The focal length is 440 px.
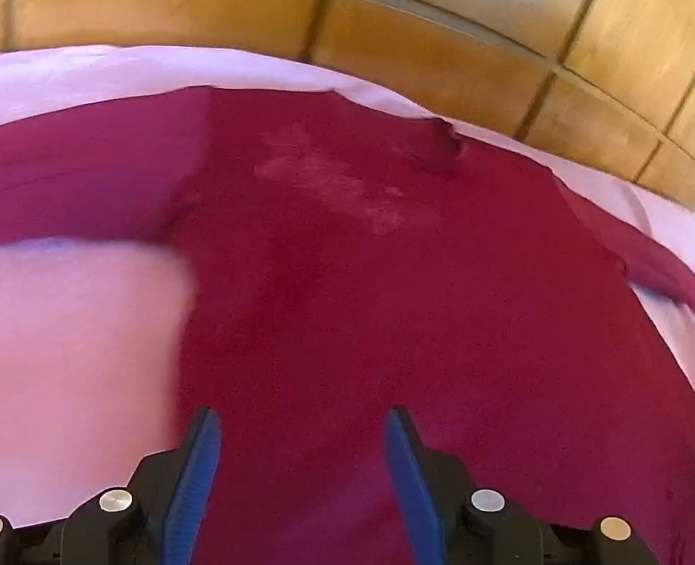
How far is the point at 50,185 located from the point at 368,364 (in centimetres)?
21.0

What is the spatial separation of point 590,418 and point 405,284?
142mm

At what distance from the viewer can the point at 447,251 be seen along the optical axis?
0.297m

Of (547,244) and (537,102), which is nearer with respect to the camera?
(547,244)

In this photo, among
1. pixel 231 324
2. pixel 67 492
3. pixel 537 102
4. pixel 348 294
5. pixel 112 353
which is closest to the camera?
pixel 67 492

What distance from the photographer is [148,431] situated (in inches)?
6.01

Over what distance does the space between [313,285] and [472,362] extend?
0.097m

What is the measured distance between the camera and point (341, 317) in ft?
0.745

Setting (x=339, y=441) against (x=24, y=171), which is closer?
(x=339, y=441)

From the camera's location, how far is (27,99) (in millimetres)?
290

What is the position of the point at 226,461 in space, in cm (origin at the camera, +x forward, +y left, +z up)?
(15.5, 4.6, -6.9)

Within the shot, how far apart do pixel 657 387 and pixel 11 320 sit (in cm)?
41.6

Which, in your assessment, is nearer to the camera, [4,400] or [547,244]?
[4,400]

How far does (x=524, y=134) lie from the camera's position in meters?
0.673

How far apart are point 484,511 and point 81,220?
0.786 ft

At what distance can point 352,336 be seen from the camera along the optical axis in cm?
22.1

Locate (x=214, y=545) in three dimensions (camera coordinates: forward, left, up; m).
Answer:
(0.130, 0.045, -0.092)

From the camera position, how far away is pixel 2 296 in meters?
0.166

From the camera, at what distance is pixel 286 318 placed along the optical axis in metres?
0.215

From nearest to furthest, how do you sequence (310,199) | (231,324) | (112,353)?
(112,353)
(231,324)
(310,199)

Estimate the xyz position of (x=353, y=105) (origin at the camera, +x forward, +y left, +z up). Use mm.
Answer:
(415, -9, 175)

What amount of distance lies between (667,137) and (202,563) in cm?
102.3

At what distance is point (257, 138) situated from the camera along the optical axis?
32.1 centimetres
